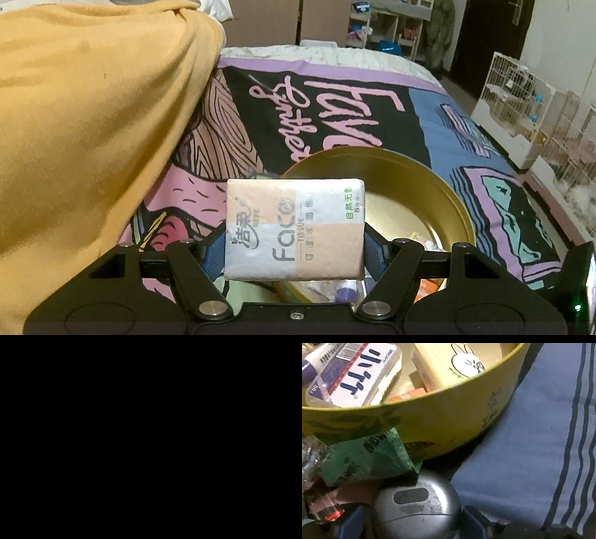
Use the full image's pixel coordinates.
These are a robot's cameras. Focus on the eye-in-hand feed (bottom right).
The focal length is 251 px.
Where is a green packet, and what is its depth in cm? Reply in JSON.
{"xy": [367, 459], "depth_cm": 15.0}
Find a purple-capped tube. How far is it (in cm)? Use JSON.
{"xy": [316, 360], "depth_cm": 20.8}
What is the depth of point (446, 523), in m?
0.152
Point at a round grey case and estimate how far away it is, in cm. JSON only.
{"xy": [417, 518], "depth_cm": 15.5}
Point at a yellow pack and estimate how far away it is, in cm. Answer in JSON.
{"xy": [447, 361], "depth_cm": 19.1}
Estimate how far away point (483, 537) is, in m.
0.092
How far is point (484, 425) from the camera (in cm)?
19.0
